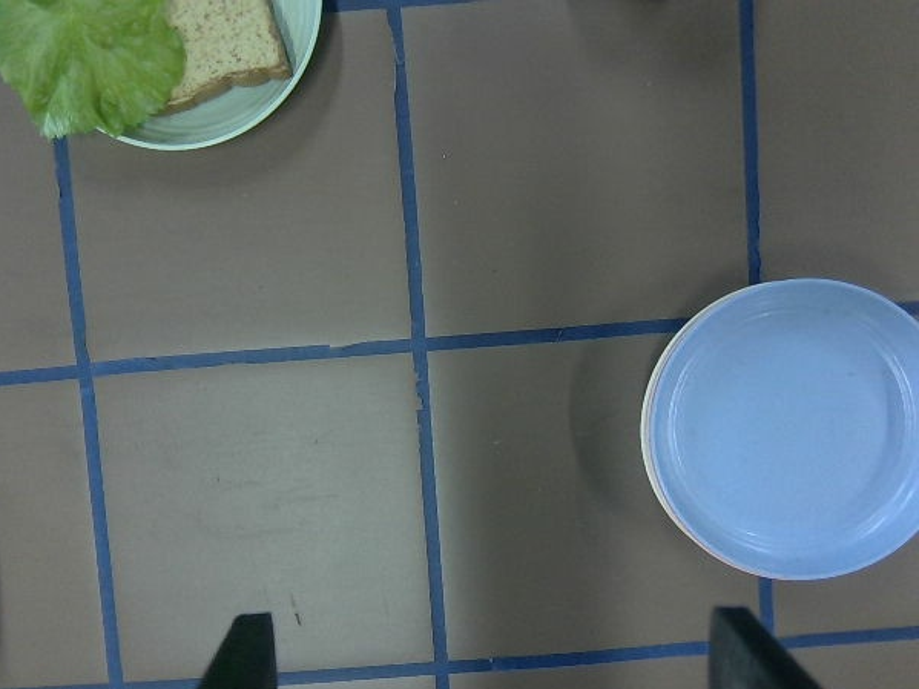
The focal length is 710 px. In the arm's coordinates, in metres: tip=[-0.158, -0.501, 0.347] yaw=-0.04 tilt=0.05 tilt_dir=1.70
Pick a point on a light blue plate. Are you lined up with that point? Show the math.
Light blue plate: at (781, 433)
Spot straight below the gripper: (453, 419)
Gap right in the image ~ 0.235 m
Gap up in the image ~ -0.011 m
Image right, in the arm's axes = (cos(yaw), sin(yaw)) = (cos(-0.04), sin(-0.04)) = (0.999, -0.040)
Image up, in the arm's axes = (-sin(yaw), cos(yaw)) = (0.040, 0.999)
Move = gap right * image right + gap up * image up = 0.235 * (0.999, -0.040) + (-0.011) * (0.040, 0.999) = (0.234, -0.020) m
Target = tip + move = (-0.158, -0.501) + (0.234, -0.020) = (0.076, -0.521) m
Distance to move = sqrt(0.234**2 + (-0.020)**2) = 0.235 m
Lined up (within 0.02 m)? 0.235 >= 0.02, so no
